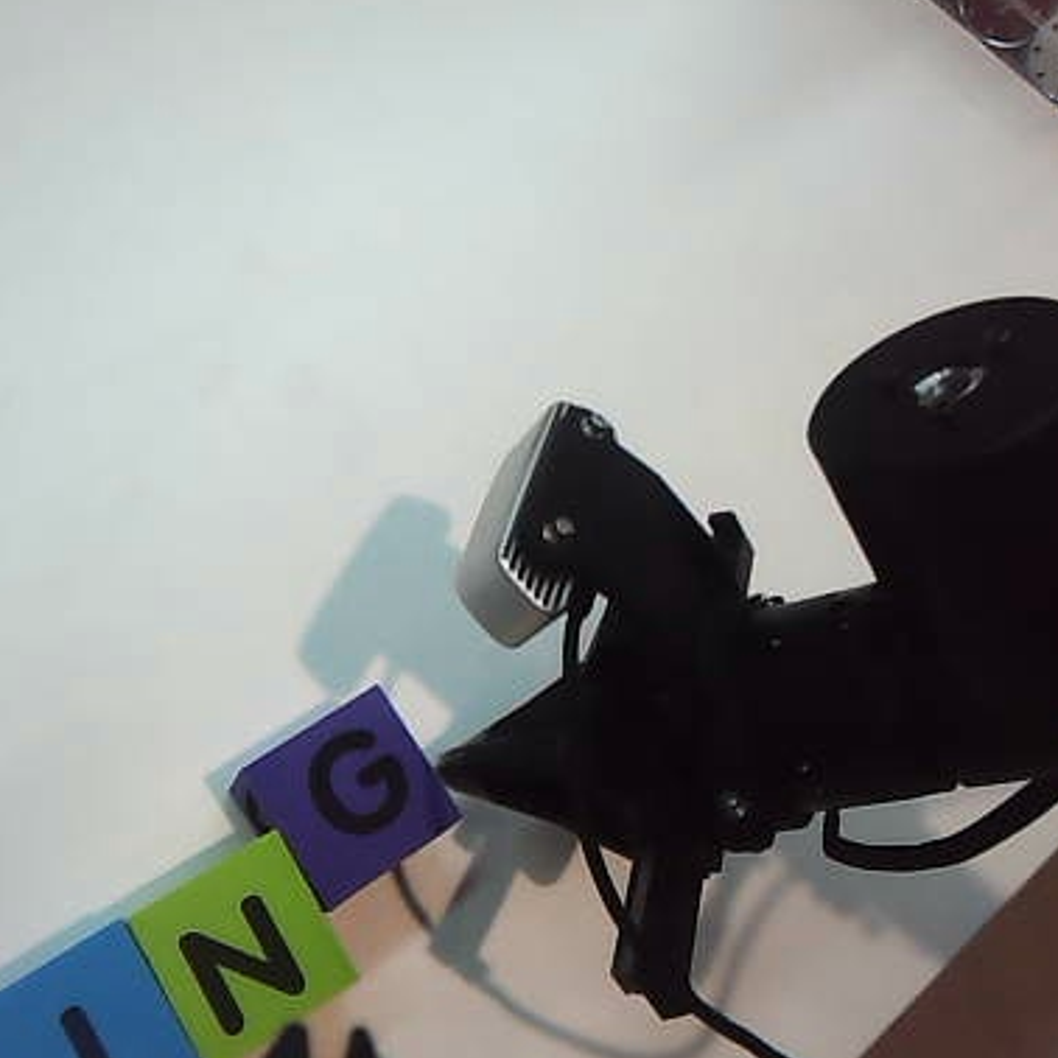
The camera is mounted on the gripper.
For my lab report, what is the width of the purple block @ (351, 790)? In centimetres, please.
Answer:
4.9 centimetres
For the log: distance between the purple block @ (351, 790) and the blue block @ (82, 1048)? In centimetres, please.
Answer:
10.2 centimetres
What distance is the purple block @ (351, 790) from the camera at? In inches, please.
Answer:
15.3 inches
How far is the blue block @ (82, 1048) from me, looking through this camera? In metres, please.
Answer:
0.351 metres
